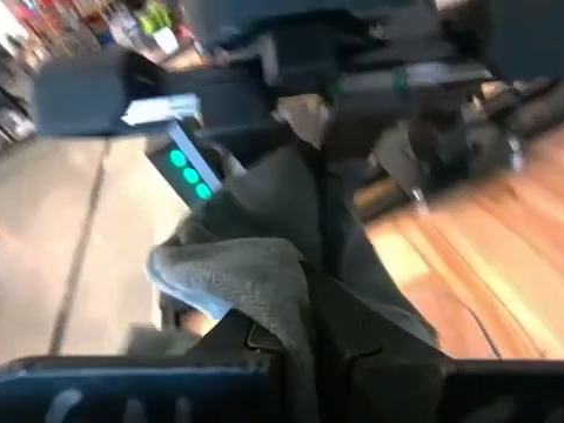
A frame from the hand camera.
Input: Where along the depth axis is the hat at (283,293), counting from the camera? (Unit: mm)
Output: 83
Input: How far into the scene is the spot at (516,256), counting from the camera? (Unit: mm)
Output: 343
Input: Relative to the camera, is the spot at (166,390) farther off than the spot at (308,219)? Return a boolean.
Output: false
